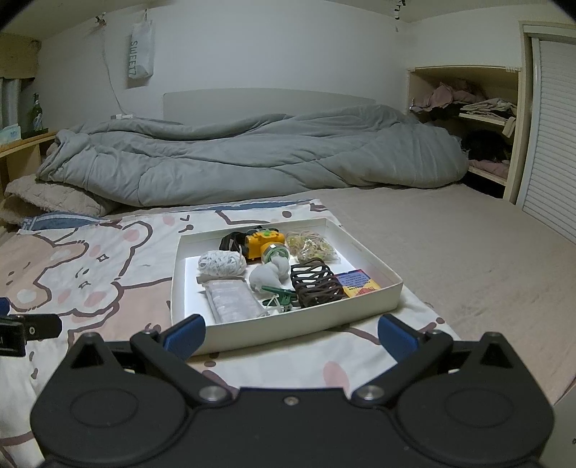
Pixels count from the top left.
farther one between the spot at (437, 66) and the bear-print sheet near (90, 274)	The spot at (437, 66)
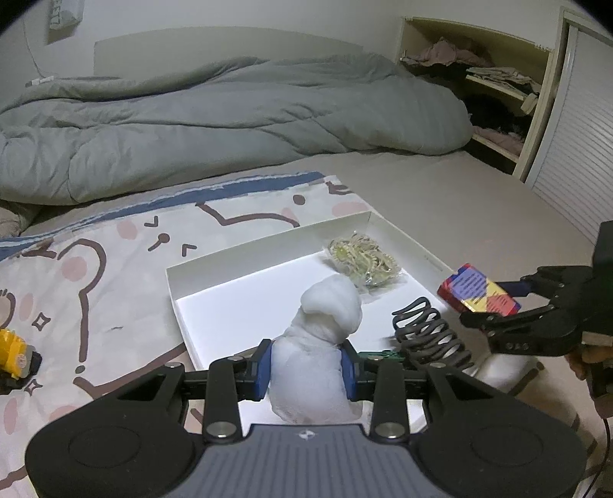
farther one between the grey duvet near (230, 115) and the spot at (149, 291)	The grey duvet near (230, 115)
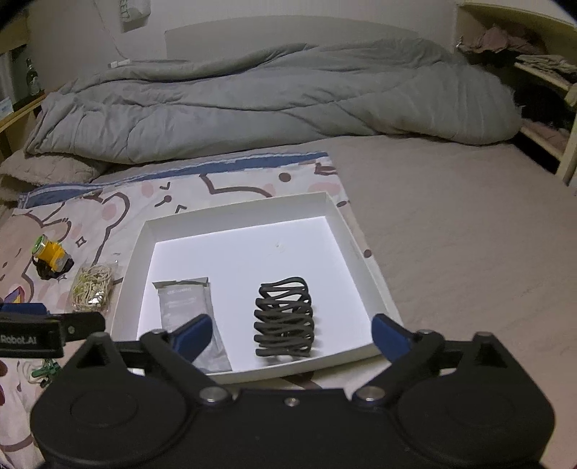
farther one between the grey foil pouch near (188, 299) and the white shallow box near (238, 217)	The white shallow box
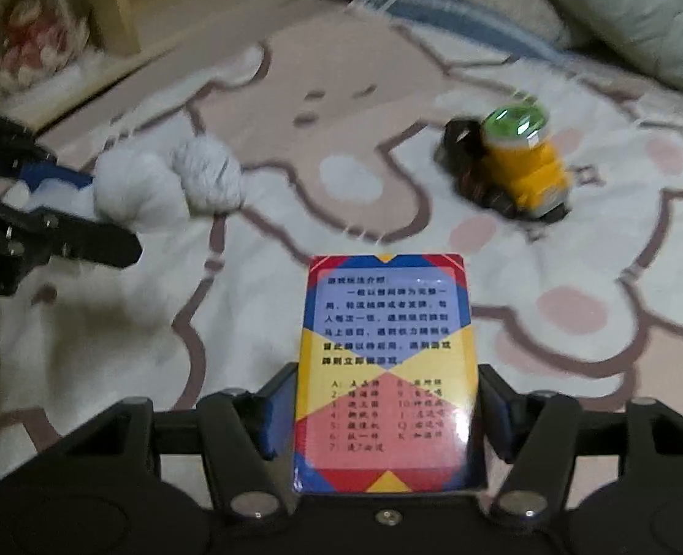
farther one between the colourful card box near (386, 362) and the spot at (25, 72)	The spot at (25, 72)
